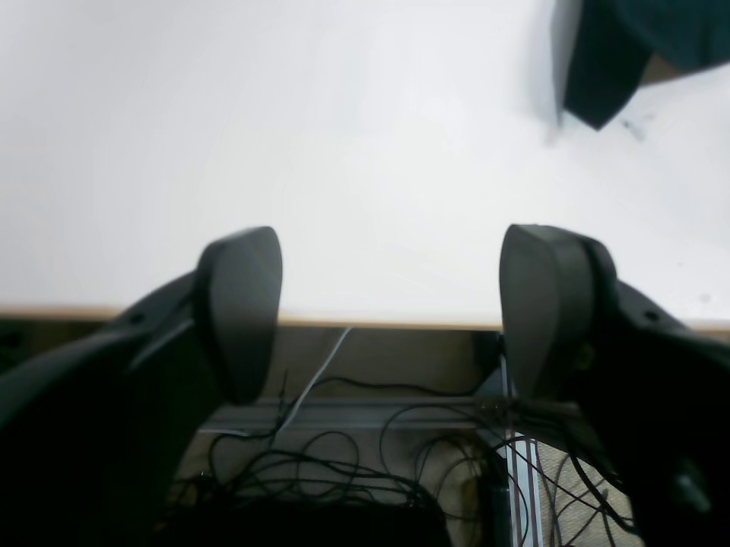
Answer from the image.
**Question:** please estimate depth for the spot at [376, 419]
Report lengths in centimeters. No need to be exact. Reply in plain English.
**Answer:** The camera is separated from the spot at [376, 419] by 86 centimeters.

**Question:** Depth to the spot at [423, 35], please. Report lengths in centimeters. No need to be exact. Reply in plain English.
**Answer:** The spot at [423, 35] is at a depth of 22 centimeters.

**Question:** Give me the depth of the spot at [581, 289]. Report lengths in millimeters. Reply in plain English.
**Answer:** From where the picture was taken, the spot at [581, 289] is about 73 millimeters away.

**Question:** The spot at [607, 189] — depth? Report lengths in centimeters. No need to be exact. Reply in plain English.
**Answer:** The distance between the lens and the spot at [607, 189] is 19 centimeters.

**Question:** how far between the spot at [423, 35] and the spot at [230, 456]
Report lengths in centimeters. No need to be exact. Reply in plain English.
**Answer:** A straight line from the spot at [423, 35] to the spot at [230, 456] would be 92 centimeters long.

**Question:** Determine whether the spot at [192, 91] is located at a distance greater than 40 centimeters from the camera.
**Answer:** Nope.

